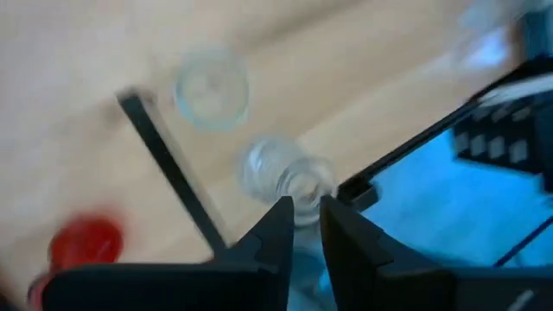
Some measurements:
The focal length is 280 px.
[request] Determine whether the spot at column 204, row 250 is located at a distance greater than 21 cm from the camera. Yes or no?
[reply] yes
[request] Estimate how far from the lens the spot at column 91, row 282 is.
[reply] 3.5 cm
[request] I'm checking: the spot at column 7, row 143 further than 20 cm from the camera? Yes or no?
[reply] yes
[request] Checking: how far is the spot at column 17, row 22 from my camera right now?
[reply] 27.4 cm
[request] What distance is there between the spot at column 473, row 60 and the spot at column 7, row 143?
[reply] 67.2 cm
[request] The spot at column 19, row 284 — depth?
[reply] 31.5 cm
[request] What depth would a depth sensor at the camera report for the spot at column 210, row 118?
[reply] 30.9 cm
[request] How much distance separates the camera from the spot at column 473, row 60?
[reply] 48.5 cm
